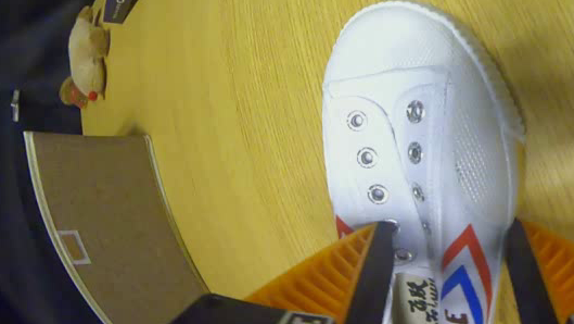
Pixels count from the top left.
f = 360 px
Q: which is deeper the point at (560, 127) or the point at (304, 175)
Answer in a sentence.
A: It would be the point at (304, 175).
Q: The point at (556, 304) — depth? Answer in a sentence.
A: It's roughly 6.8 centimetres from the lens.
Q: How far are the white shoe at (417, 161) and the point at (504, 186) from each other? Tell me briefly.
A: roughly 3.4 centimetres
